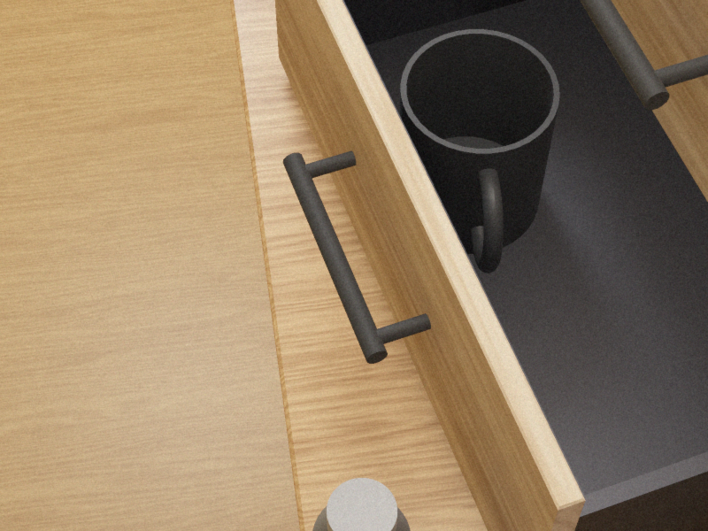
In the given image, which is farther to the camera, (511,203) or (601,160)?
(601,160)

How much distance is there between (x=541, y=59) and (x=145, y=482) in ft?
3.374

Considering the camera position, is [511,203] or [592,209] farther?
[592,209]

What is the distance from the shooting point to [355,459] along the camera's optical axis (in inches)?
28.31

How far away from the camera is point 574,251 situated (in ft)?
2.534

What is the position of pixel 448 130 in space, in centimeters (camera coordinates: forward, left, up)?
(80.2, -5.4, 7.7)

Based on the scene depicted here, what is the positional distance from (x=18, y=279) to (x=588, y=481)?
1.206 metres

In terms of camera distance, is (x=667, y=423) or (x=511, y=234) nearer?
(x=667, y=423)

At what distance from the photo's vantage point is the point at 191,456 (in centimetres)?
164.5

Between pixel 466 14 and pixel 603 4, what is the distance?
0.919 feet

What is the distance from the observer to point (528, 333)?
745 mm

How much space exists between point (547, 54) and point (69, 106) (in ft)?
3.903

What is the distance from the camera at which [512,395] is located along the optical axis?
583 mm

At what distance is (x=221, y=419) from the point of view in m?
1.671

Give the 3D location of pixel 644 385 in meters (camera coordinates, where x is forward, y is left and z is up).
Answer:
(0.729, -0.151, -0.062)

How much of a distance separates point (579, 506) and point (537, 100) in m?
0.262

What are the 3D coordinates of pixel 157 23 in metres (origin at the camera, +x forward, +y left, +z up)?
(2.000, 0.281, 0.345)

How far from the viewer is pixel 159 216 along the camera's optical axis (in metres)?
1.825

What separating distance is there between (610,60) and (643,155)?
0.072m

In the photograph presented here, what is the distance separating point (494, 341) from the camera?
596 mm

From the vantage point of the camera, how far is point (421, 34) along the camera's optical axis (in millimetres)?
856
